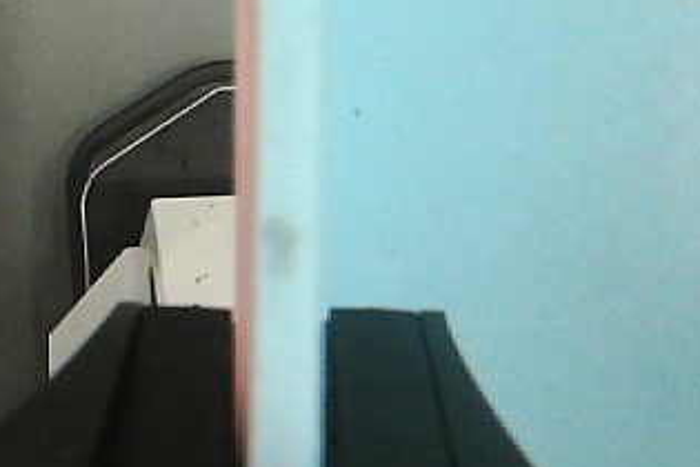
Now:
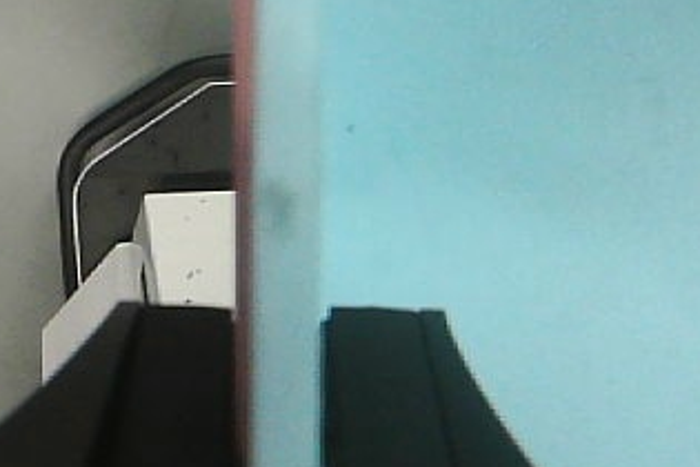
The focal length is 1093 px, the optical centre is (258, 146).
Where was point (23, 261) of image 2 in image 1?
[30, 263]
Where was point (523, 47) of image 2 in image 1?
[463, 17]
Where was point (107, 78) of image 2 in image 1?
[113, 85]
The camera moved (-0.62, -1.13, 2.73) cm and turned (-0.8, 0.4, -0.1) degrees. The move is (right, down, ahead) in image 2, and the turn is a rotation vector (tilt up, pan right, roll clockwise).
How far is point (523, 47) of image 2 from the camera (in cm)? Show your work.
Match in image 1: (463, 17)
Lens distortion: small
With the camera's turn undone = (463, 17) rotated by (0.8, -0.4, 0.1) degrees = (456, 2)
Parallax in x = 456 - 523 = -67 px
Pixels from centre = 456 - 258 = 198 px
Depth = (focal length · move right - pixels from centre · move ahead) / parallax = (1093 · (-0.62) - 198 · 2.73) / (-67) = (-677.66 - 540.54) / (-67) = -1218.2 / (-67) = 18.2 cm
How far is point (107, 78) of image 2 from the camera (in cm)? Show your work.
Match in image 1: (113, 85)
Lens distortion: small
With the camera's turn undone = (113, 85) rotated by (0.8, -0.4, 0.1) degrees = (105, 69)
Parallax in y = 69 - 78 = -9 px, too small to triangulate
Estimated depth ≈ 103.3 cm
